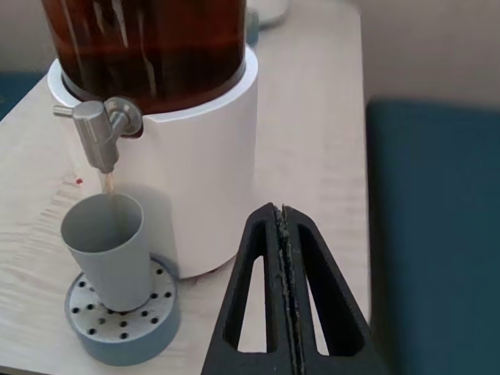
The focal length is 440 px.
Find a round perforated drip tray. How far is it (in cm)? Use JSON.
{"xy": [125, 337], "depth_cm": 45.4}
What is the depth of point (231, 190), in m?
0.474
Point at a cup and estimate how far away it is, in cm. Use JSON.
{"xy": [104, 235], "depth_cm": 44.8}
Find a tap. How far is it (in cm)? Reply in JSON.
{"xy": [107, 120], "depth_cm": 34.2}
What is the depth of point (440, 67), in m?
1.319
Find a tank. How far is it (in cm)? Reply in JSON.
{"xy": [150, 46], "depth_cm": 34.8}
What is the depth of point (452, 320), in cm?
86.2
